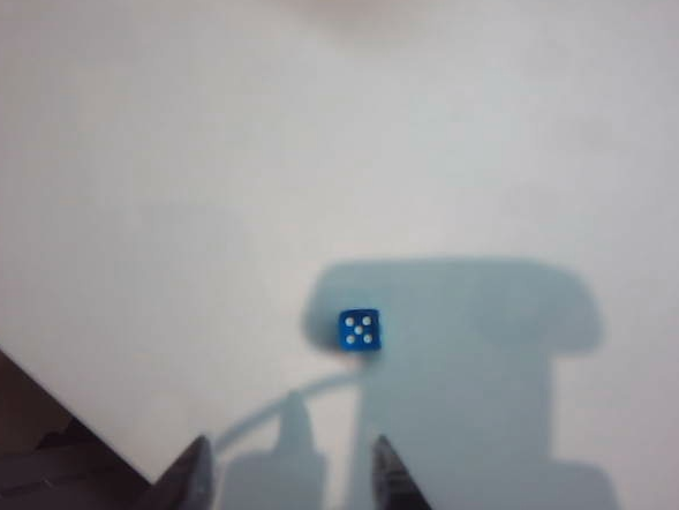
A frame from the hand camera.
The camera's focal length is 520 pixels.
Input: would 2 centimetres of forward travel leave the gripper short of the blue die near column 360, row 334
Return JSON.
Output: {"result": true}
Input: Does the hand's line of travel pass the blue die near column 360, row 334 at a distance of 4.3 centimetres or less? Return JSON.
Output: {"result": true}
